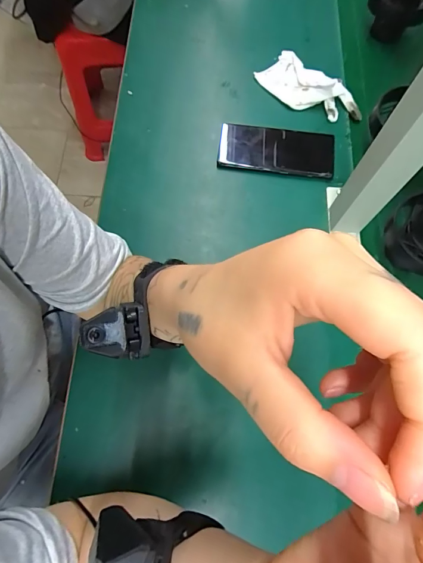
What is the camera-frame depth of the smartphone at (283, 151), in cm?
49.3
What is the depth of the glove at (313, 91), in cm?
51.6
